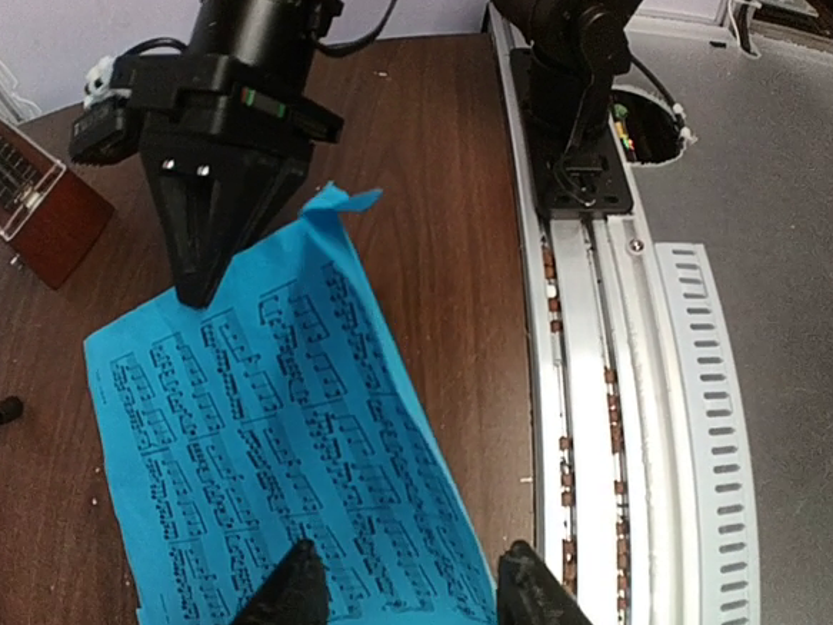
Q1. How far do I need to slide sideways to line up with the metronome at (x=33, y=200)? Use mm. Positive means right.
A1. -302

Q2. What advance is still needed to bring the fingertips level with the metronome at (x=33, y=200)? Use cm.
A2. 24.3

